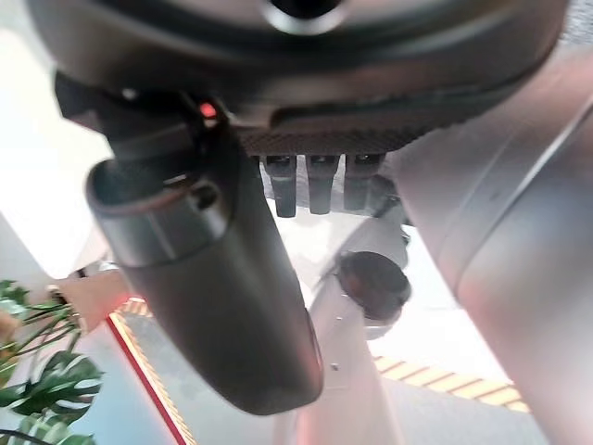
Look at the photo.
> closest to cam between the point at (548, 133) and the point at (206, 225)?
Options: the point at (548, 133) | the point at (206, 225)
the point at (206, 225)
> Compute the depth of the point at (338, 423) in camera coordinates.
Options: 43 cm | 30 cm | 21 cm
21 cm
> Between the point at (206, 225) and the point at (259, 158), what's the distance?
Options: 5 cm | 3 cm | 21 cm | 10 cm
5 cm
